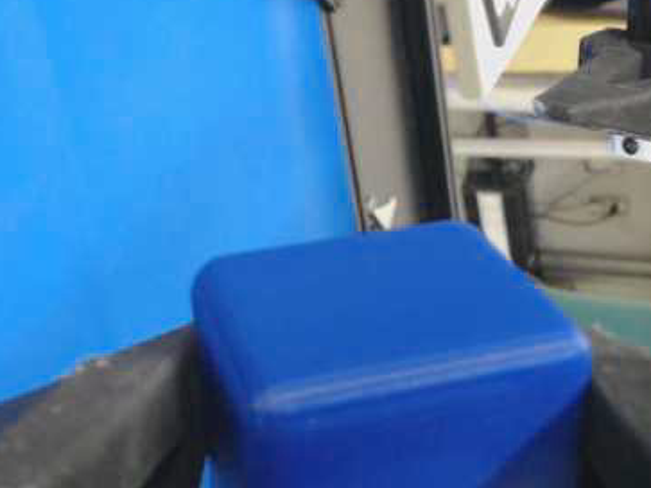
Quick one: depth of the spot at pixel (485, 151)? Answer in a sentence.
From the viewpoint of this photo, the spot at pixel (485, 151) is 2.15m away.
Quick one: depth of the spot at pixel (512, 128)? Answer in a sentence.
From the viewpoint of this photo, the spot at pixel (512, 128) is 2.36m away.
Quick one: depth of the spot at pixel (103, 196)? Answer in a sentence.
From the viewpoint of this photo, the spot at pixel (103, 196) is 0.55m away.
Quick one: depth of the spot at pixel (303, 431)? Answer in a sentence.
From the viewpoint of this photo, the spot at pixel (303, 431) is 0.12m away.
Quick one: depth of the spot at pixel (494, 104)? Answer in a sentence.
From the viewpoint of this photo, the spot at pixel (494, 104) is 2.33m away.
